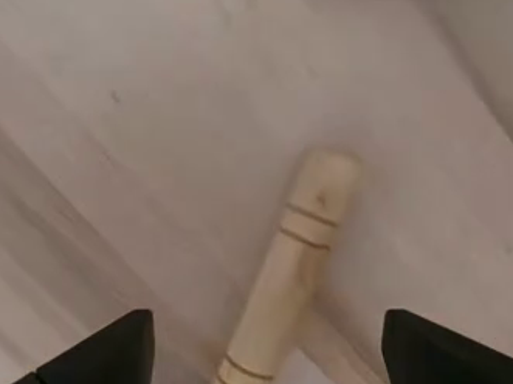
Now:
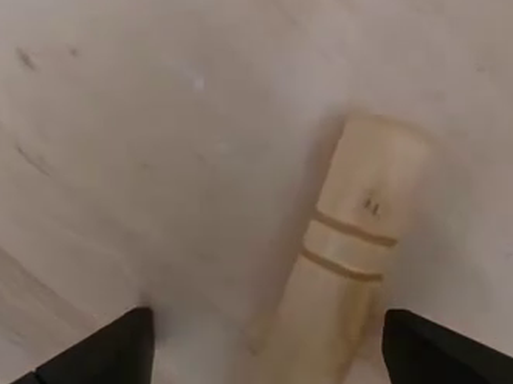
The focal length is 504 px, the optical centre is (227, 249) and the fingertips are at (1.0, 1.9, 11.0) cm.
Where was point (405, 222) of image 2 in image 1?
[344, 213]
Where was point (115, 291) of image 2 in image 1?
[154, 251]
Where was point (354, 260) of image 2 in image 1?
[310, 234]
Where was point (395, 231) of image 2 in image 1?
[338, 218]
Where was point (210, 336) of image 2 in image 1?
[210, 285]
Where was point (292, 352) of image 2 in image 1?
[268, 294]
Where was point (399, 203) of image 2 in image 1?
[340, 201]
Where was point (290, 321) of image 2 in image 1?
[268, 272]
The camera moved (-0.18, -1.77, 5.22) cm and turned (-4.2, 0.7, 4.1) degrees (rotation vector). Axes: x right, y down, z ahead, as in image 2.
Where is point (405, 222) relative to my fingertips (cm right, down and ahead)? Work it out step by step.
In image 1: (344, 213)
Lens distortion: small
Corrected for the turn = (344, 213) rotated by (4.2, -0.7, -4.1) degrees = (334, 168)
Shift in x = 334 − 405 = -71 px
Pixels from centre = 334 − 227 = 107 px
Depth = (focal length × move right − pixels from centre × move ahead) ÷ shift = (504 × (-0.18) − 107 × 5.22) ÷ (-71) = (-90.72 − 558.54) ÷ (-71) = -649.26 ÷ (-71) = 9.1 cm
Right of the camera = (x − centre x) × depth ÷ focal length = (405 − 227) × 9.1 ÷ 504 = 3.2 cm
Down from the camera = (y − centre y) × depth ÷ focal length = (222 − 249) × 9.1 ÷ 504 = -0.5 cm
From the fingertips = (right, down, depth) − fingertips = (3.2, -0.5, 9.1) − (1.0, 1.9, 11.0) = (2.2, -2.4, -1.9) cm
Between the fingers? no
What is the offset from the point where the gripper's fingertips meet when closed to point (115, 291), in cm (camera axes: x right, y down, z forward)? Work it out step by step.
In image 1: (154, 251)
Lens distortion: small
Corrected for the turn = (154, 251) rotated by (4.2, -0.7, -4.1) degrees = (147, 219)
Shift in y = 219 − 291 = -72 px
Pixels from centre = 219 − 249 = -30 px
Depth = (focal length × move down − pixels from centre × move ahead) ÷ shift = (504 × (-1.77) − (-30) × 5.22) ÷ (-72) = (-892.08 − (-156.6)) ÷ (-72) = -735.48 ÷ (-72) = 10.2 cm
Right of the camera = (x − centre x) × depth ÷ focal length = (115 − 227) × 10.2 ÷ 504 = -2.3 cm
Down from the camera = (y − centre y) × depth ÷ focal length = (291 − 249) × 10.2 ÷ 504 = 0.8 cm
From the fingertips = (right, down, depth) − fingertips = (-2.3, 0.8, 10.2) − (1.0, 1.9, 11.0) = (-3.3, -1.1, -0.8) cm
Between the fingers? maybe
